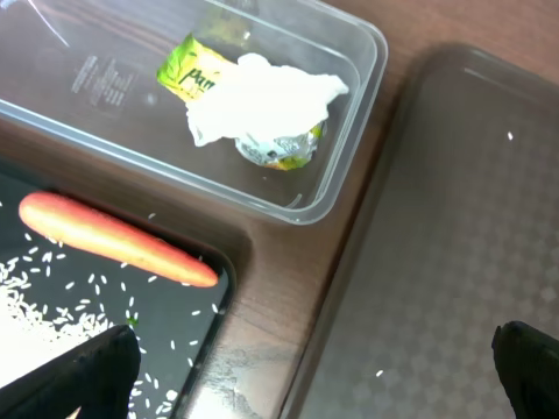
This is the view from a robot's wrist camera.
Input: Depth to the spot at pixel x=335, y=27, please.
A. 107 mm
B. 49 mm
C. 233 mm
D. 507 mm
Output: C
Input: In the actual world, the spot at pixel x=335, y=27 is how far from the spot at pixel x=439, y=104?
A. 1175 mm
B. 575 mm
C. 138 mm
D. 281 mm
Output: C
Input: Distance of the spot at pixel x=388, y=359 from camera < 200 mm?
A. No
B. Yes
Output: A
